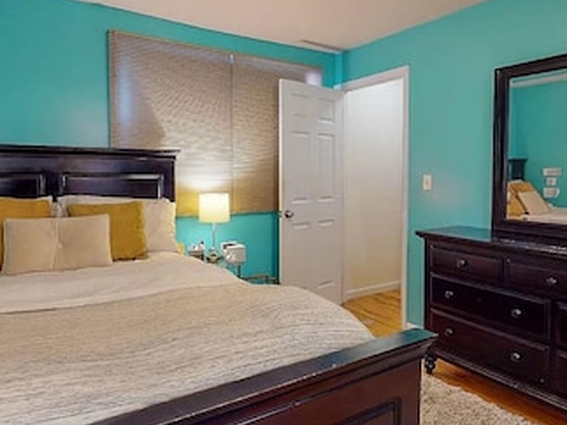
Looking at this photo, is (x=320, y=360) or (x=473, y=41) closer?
(x=320, y=360)

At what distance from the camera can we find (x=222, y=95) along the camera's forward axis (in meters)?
3.55

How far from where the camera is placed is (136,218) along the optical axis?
8.29 feet

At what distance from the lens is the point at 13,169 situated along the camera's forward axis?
2668 mm

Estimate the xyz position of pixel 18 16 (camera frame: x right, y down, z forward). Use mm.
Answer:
(-1746, -1294, 2689)

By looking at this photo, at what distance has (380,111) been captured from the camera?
4.63 meters

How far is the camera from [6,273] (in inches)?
80.8

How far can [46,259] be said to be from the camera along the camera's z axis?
212 cm

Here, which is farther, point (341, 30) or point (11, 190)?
point (341, 30)

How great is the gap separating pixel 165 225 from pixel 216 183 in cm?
92

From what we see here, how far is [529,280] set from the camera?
2.35 meters

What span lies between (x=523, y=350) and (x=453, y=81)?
1864 mm

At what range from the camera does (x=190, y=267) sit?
217cm

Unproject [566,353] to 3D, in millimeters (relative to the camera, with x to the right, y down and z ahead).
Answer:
(1431, 707, 2235)

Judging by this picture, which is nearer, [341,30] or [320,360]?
[320,360]

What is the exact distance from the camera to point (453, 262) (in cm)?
270

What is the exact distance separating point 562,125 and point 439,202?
100 cm

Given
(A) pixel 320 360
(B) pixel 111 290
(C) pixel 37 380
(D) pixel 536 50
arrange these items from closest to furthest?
(C) pixel 37 380
(A) pixel 320 360
(B) pixel 111 290
(D) pixel 536 50

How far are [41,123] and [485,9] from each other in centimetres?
315

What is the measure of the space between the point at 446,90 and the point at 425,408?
2.18m

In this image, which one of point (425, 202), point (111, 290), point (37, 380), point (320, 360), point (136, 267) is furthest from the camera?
point (425, 202)

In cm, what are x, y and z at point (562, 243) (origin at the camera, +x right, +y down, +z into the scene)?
(159, 17, 248)

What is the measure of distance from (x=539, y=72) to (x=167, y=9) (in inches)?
99.6
